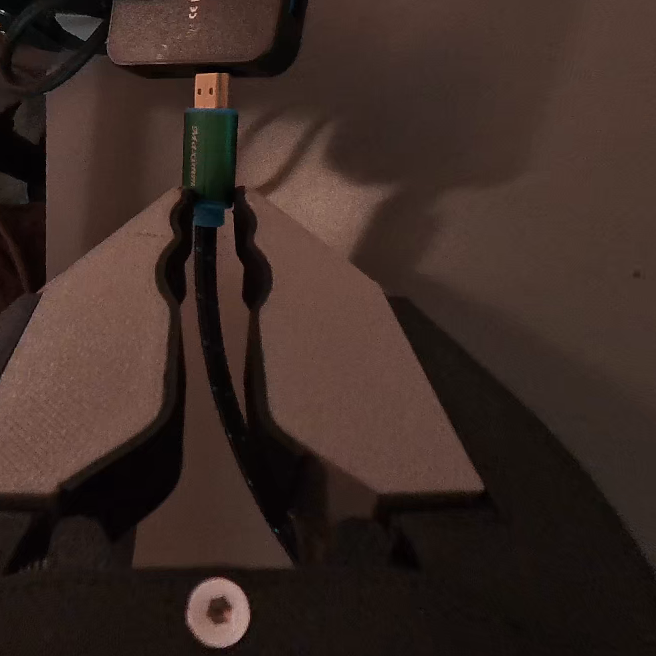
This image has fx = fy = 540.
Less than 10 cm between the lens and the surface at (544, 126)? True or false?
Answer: false
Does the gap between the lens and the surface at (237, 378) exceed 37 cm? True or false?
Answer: false
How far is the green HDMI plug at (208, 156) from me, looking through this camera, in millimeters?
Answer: Estimated at 137 mm.
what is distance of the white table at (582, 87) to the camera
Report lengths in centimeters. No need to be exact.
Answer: Somewhere near 15 cm.
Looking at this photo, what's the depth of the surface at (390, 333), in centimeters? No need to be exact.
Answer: The camera is 9 cm from the surface at (390, 333).
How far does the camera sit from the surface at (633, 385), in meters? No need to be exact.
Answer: About 0.14 m from the camera.
